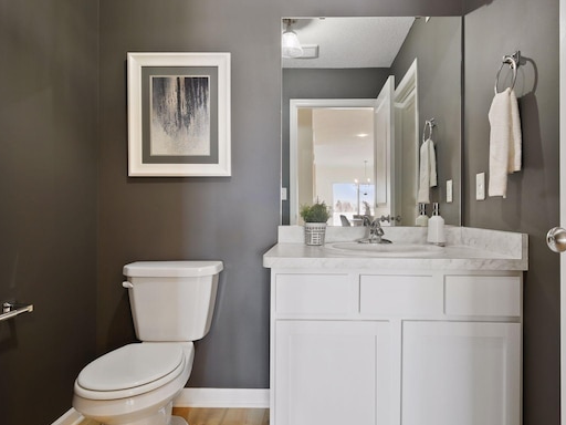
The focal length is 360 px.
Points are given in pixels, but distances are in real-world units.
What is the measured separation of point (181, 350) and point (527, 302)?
135cm

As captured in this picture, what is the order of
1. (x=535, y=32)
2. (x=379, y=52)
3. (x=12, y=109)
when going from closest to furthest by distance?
1. (x=535, y=32)
2. (x=12, y=109)
3. (x=379, y=52)

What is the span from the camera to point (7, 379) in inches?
56.2

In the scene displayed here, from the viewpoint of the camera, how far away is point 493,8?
4.84ft

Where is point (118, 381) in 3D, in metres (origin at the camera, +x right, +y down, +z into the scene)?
(-0.55, 0.57, 1.26)

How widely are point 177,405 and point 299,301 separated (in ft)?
3.65

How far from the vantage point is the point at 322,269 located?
133 centimetres

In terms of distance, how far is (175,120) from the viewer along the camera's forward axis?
1.96 metres

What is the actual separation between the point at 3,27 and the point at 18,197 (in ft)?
2.06

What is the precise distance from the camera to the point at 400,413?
130cm

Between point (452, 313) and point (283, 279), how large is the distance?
633mm

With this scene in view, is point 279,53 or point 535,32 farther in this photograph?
point 279,53

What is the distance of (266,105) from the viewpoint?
194 centimetres

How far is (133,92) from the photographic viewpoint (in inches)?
77.6

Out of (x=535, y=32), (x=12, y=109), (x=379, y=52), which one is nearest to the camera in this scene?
(x=535, y=32)

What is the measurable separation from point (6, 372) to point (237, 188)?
120cm

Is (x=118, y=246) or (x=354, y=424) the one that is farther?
(x=118, y=246)

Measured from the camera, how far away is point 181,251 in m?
1.96

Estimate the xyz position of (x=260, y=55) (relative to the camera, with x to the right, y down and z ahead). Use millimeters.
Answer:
(-115, -829, 1936)

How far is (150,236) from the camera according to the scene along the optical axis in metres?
1.98

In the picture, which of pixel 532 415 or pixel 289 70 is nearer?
pixel 532 415

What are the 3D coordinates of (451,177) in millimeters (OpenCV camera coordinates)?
(863, -177, 1782)

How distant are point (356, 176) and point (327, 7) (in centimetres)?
91
